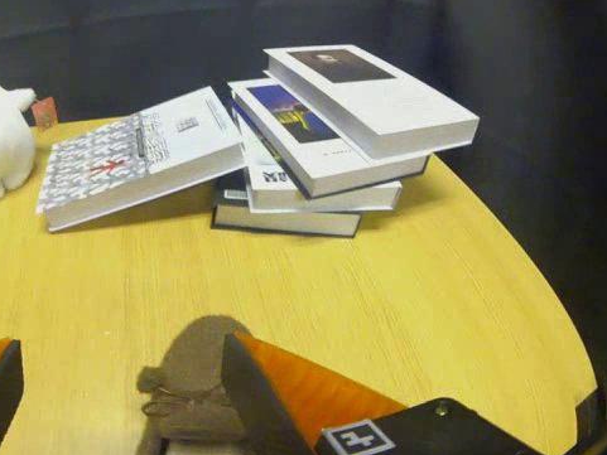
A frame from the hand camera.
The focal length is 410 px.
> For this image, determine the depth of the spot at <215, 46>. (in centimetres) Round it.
About 74 cm
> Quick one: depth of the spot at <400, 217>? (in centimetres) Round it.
About 50 cm
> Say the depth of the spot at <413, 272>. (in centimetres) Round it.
About 44 cm
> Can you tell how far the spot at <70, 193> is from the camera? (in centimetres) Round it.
About 39 cm
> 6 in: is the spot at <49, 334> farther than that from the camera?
Yes
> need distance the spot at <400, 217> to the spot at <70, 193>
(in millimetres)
About 387 mm
